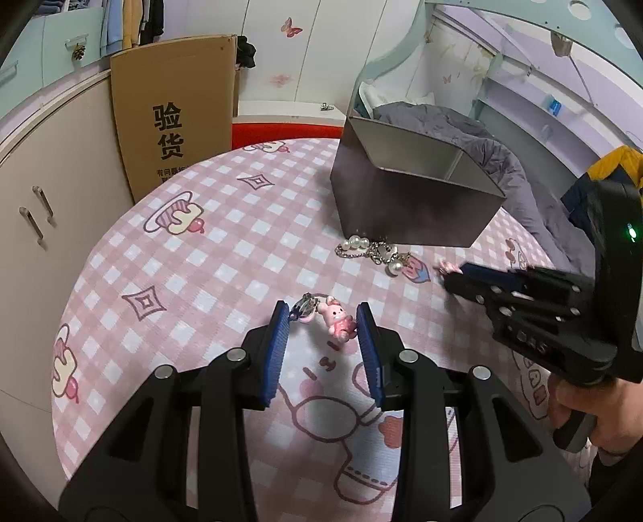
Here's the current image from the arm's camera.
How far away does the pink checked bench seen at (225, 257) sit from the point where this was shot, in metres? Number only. 0.158
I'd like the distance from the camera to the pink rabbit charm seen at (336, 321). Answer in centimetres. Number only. 12.7
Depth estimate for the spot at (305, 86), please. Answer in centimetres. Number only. 130.2
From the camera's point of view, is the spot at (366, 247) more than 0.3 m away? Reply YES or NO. NO
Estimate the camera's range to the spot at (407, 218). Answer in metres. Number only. 0.180
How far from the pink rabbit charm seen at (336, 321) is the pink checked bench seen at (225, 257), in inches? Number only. 3.4
